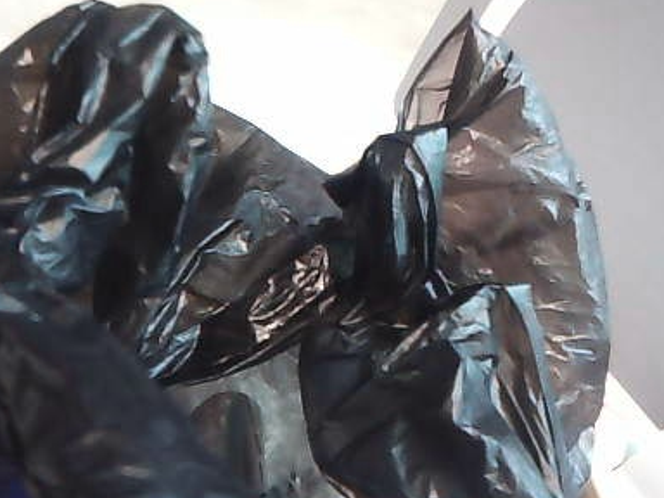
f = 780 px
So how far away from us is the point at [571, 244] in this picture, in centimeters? Around 20.6 centimeters
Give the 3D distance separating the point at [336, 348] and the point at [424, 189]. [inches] Around 1.6 inches
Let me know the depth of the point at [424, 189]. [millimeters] Around 175 millimeters
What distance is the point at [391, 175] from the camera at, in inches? Around 6.8 inches
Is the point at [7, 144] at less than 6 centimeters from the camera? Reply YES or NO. NO
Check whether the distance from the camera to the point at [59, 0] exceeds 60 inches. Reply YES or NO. YES
